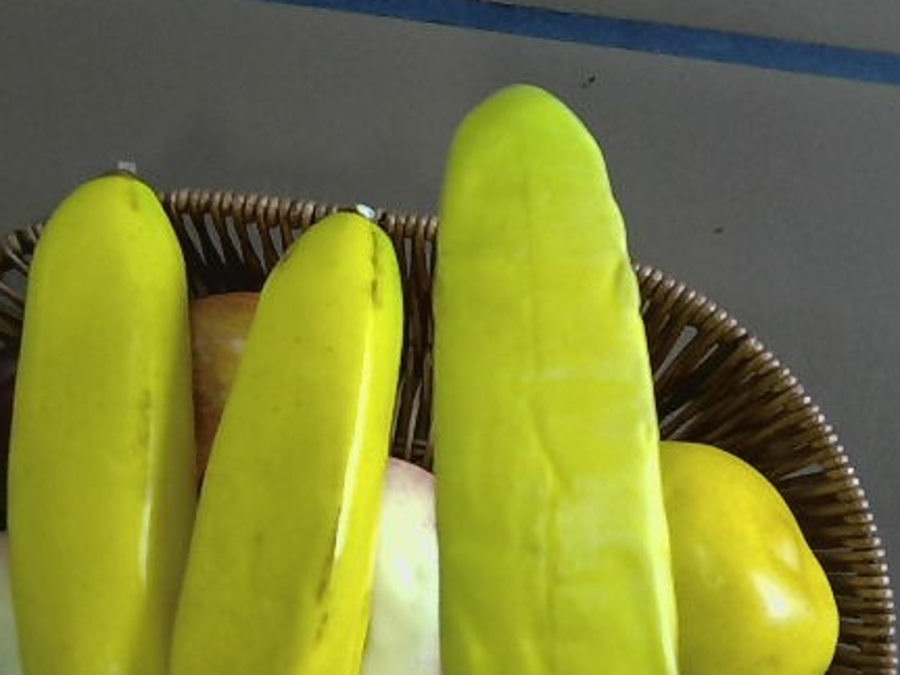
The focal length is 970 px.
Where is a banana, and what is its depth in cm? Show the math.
Pixel: (103, 494)
Endpoints: (9, 514), (193, 514)
Apparent size = 193 - 9 = 184 px
Real size ≈ 4.1 cm
Depth = focal length * real size / apparent size = 970 * 4.1 / 184 = 21.6 cm
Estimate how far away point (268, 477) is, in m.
0.212
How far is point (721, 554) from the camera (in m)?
0.230
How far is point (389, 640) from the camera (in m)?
0.233
